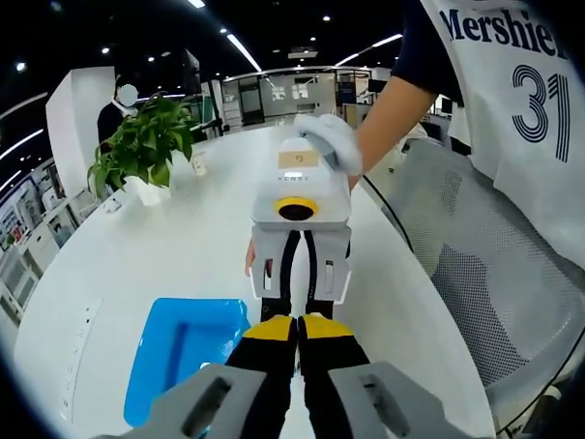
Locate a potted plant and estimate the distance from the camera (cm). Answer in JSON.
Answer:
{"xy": [142, 147], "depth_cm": 41.7}

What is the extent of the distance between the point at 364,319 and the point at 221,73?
21.566 feet

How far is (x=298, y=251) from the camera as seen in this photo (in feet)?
1.048

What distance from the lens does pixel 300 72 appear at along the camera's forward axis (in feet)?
16.264

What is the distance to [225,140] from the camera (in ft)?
4.376

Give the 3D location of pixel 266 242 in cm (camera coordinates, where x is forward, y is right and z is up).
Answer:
(17.1, -2.2, -1.9)

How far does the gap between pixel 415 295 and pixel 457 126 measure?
1.585 metres

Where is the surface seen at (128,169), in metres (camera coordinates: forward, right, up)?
(0.397, -0.433, 0.134)

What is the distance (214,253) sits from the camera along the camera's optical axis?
33.6 cm

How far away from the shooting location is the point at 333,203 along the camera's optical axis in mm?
132

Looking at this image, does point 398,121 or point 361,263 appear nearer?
point 398,121

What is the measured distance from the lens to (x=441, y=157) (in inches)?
10.73

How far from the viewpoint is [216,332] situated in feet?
0.681

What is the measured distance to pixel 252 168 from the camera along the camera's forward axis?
691 millimetres

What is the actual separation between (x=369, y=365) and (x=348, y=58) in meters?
6.592

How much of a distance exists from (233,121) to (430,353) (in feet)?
22.191

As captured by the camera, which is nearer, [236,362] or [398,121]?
[236,362]
